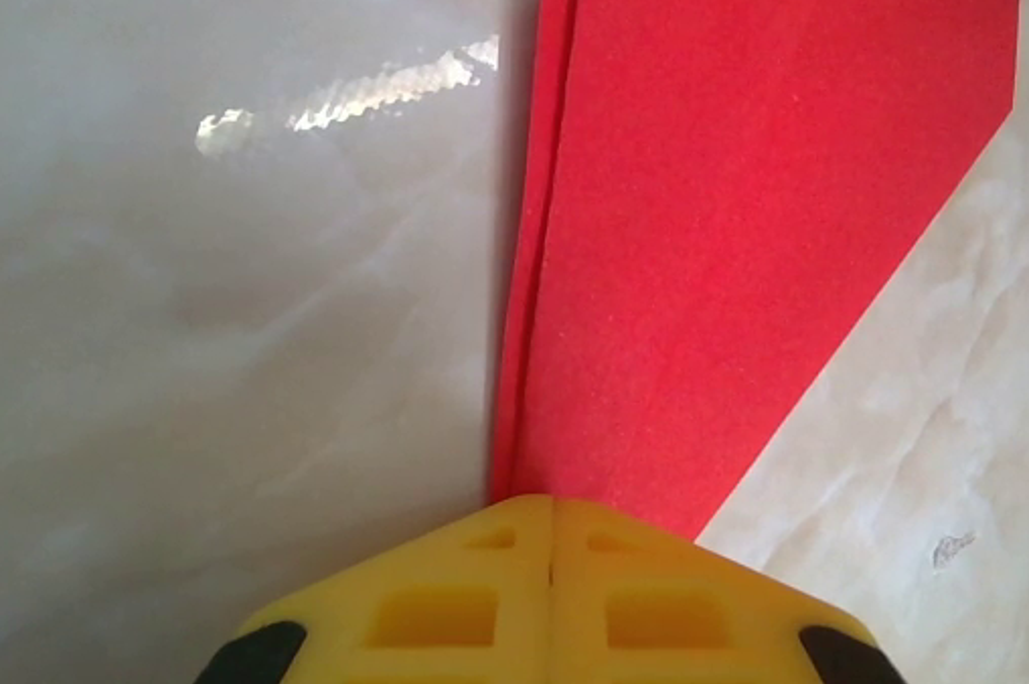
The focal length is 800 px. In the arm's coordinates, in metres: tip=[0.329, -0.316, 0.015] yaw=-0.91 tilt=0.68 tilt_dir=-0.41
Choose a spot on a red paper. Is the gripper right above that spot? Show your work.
Red paper: pixel (762, 122)
Spot straight below the gripper: (543, 533)
Error right in the image ~ 0.034 m
Error up in the image ~ 0.049 m
Image right, in the arm's axes = (cos(yaw), sin(yaw)) = (cos(-0.91), sin(-0.91)) = (0.614, -0.790)
Image up, in the arm's axes = (-sin(yaw), cos(yaw)) = (0.790, 0.614)
Move = error right * image right + error up * image up = 0.034 * (0.614, -0.790) + 0.049 * (0.790, 0.614) = (0.060, 0.003) m
Goal = tip + move = (0.329, -0.316) + (0.060, 0.003) = (0.389, -0.313) m
Distance to move = sqrt(0.060**2 + 0.003**2) = 0.060 m
Lined up (within 0.02 m)? 0.060 >= 0.02, so no
